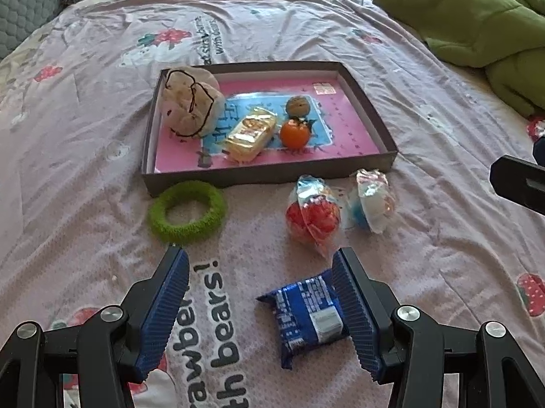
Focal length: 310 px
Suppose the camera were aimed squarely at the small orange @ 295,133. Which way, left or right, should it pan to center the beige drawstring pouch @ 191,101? left
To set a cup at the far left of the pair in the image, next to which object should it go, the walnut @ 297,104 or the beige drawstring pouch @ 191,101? the beige drawstring pouch
